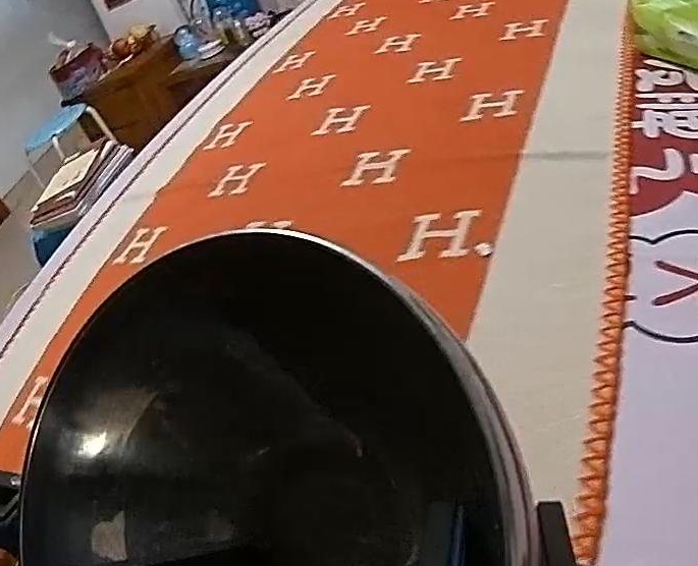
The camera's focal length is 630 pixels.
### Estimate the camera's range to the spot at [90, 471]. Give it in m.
0.149m

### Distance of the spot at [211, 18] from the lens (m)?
2.462m

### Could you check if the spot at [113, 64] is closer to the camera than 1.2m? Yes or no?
no

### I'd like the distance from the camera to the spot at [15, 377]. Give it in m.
0.489m

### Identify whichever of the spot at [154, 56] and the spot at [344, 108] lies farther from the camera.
the spot at [154, 56]

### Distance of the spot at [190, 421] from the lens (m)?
0.155m

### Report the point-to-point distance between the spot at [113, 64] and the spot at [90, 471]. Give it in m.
2.778m

